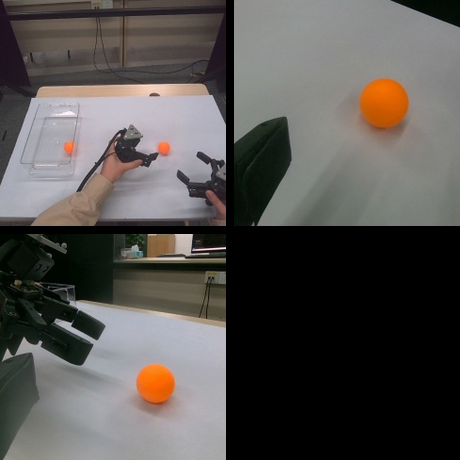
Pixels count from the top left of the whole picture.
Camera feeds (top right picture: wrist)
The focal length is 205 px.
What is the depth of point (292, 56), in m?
0.22
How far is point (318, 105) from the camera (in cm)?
18.3
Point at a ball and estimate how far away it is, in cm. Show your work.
Position in the image: (383, 103)
Opposite edges: (384, 78), (384, 128)
Span in pixels = 128 - 78 = 50 px
Physical span ≈ 3.9 cm
Distance = focal length × physical span / span in pixels = 205 × 3.9 / 50 = 16.0 cm
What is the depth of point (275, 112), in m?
0.17
